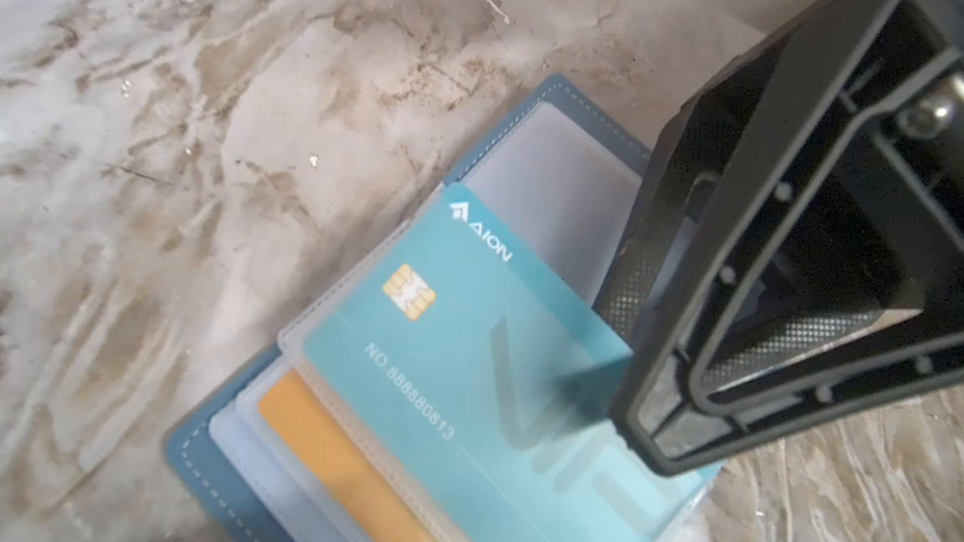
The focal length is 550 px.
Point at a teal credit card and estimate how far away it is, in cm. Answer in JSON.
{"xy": [466, 353], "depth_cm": 12.5}
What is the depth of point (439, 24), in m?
0.21
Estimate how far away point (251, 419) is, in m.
0.13
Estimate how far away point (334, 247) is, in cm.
16.0
